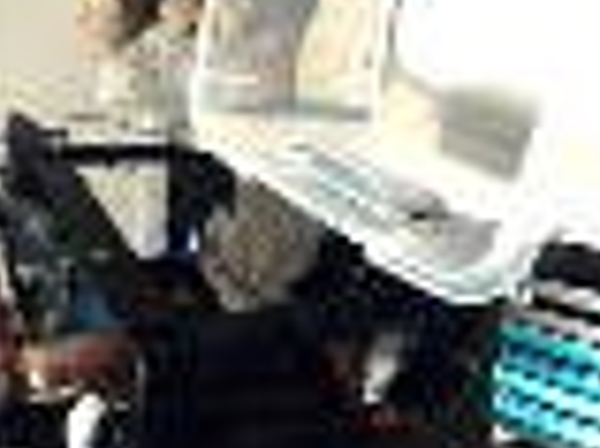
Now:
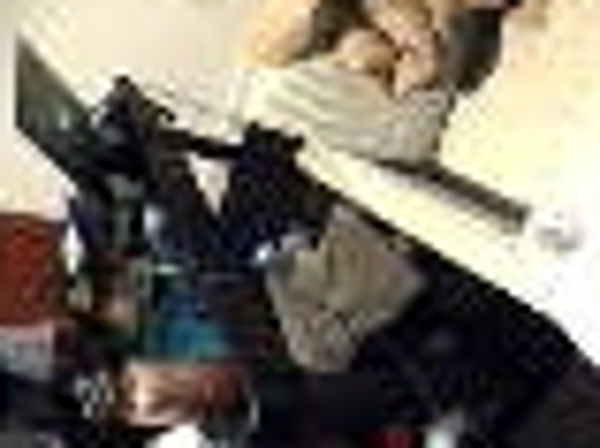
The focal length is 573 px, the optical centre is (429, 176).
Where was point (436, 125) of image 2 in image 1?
[286, 61]
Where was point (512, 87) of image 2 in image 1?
[339, 2]
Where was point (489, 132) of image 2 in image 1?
[330, 51]
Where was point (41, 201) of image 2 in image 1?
out of view
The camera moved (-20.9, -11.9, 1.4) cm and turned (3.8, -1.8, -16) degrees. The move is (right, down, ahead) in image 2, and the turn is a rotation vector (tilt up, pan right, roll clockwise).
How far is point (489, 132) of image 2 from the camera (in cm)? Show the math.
Same point in image 1: (330, 51)
Lens distortion: small
Corrected for the turn = (330, 51) rotated by (-3.8, 1.8, 16) degrees = (382, 71)
Parallax in x = 382 - 489 = -107 px
Pixels from centre = 382 - 429 = -47 px
Depth = (focal length × move right - pixels from centre × move ahead) / parallax = (573 × (-20.9) - (-47) × 1.4) / (-107) = (-11975.7 - (-65.8)) / (-107) = -11909.9 / (-107) = 111.3 cm
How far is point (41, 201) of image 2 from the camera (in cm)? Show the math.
Same point in image 1: out of view, so can't triangulate
Depth ≈ 208.6 cm
